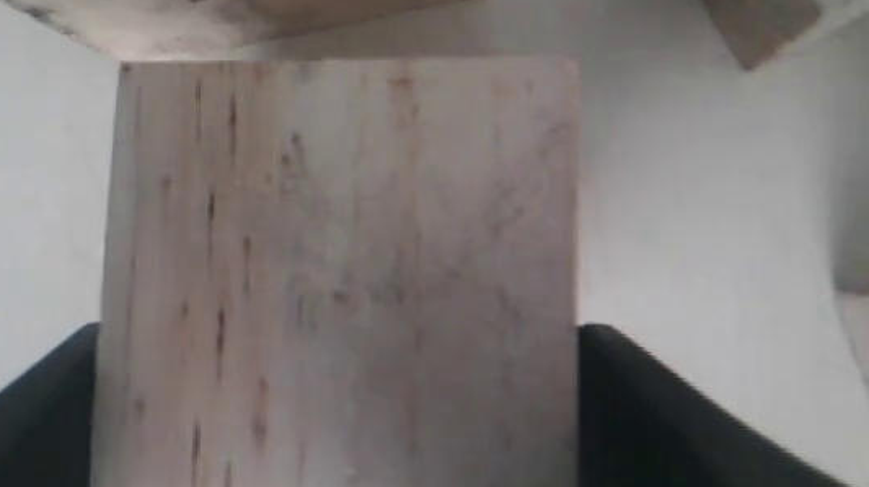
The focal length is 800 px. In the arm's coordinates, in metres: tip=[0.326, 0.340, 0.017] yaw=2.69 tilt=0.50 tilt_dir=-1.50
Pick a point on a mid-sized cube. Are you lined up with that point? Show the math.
Mid-sized cube: at (339, 305)
Spot straight below the gripper: (355, 382)
Error right in the image ≈ 0.005 m
Error up in the image ≈ 0.015 m
Image right, in the arm's axes = (cos(yaw), sin(yaw)) = (cos(2.69), sin(2.69)) = (-0.900, 0.436)
Image up, in the arm's axes = (-sin(yaw), cos(yaw)) = (-0.436, -0.900)
Move = error right × image right + error up × image up = 0.005 × (-0.900, 0.436) + 0.015 × (-0.436, -0.900) = (-0.011, -0.011) m
Goal = tip + move = (0.326, 0.340) + (-0.011, -0.011) = (0.315, 0.329) m
Distance to move = √((-0.011)² + (-0.011)²) = 0.016 m
Lined up (within 0.02 m)? 0.016 < 0.02, so yes
